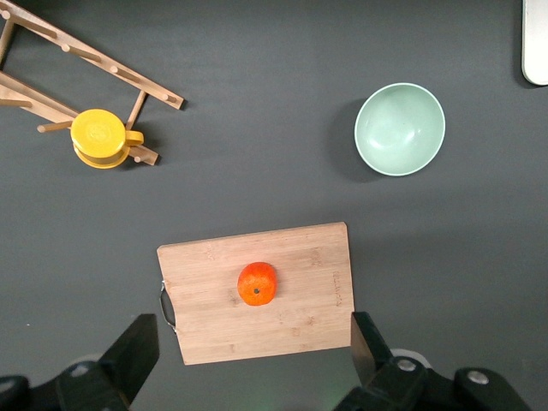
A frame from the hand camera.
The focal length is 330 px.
Question: Distance from the point at (48, 204) to the point at (252, 172) in millimeters?
Answer: Approx. 359 mm

Question: Is the point at (49, 19) in excess of 900 mm from the lens? Return a boolean.
Answer: False

Question: Depth of the point at (16, 260) from the viewer in millimeters?
Answer: Approx. 593 mm

Question: Does the point at (244, 380) or the point at (203, 105) sit farther from the camera?
Answer: The point at (244, 380)

Question: Please give distance of the point at (244, 380) from the point at (49, 19). Measure in millimeters.
Answer: Approx. 705 mm

Question: distance from camera to the point at (48, 204) in millimeters?
Answer: Approx. 570 mm

Question: How far is the point at (252, 172) from where the picture was taken in millimeters?
Answer: Approx. 558 mm

Question: how far away is the point at (523, 185) from the camera in this shot
Measure in millimeters.
Answer: Approx. 562 mm

